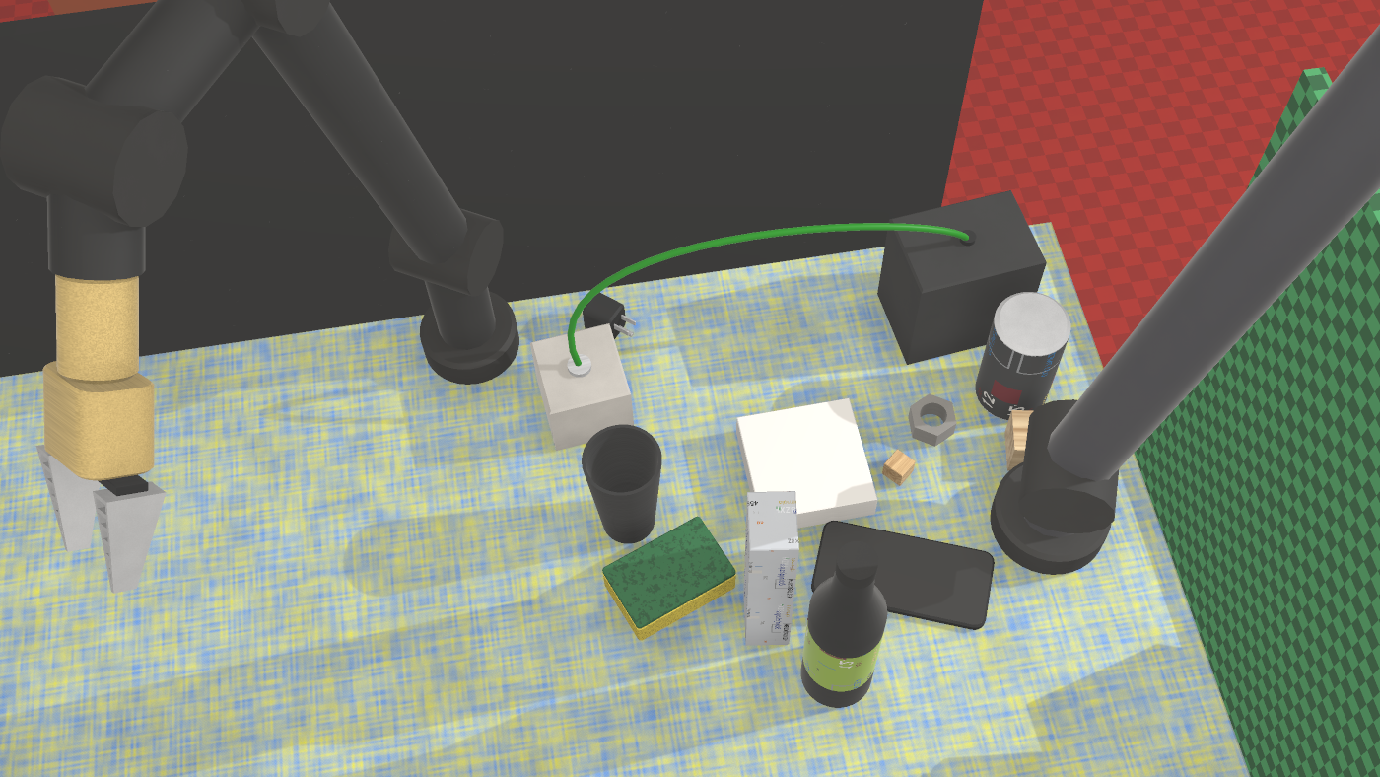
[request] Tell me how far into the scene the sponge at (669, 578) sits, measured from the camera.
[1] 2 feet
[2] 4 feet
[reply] 2
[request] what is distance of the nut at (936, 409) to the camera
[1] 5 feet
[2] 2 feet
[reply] 1
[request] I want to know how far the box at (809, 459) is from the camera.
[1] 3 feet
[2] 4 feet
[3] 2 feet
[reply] 2
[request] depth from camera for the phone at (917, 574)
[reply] 4 feet
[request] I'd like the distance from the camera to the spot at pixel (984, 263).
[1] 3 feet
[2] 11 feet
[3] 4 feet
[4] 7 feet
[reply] 3
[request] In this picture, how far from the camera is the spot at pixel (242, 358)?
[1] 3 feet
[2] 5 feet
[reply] 2
